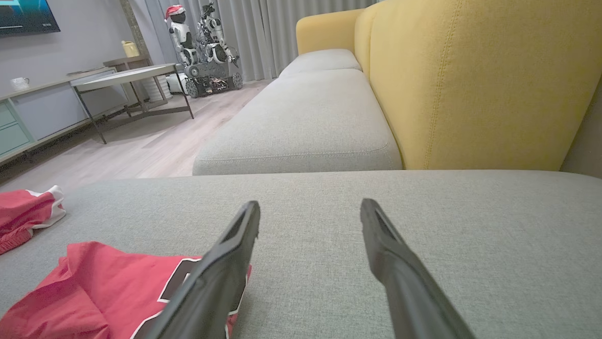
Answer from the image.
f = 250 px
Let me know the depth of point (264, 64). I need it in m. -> ~3.745 meters
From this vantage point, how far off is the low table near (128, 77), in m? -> ~1.925 meters
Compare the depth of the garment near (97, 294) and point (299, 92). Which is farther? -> point (299, 92)
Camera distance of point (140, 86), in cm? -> ~291.1 centimeters
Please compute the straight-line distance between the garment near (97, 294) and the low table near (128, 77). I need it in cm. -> ~217.4 centimeters
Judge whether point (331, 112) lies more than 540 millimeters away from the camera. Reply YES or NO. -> YES
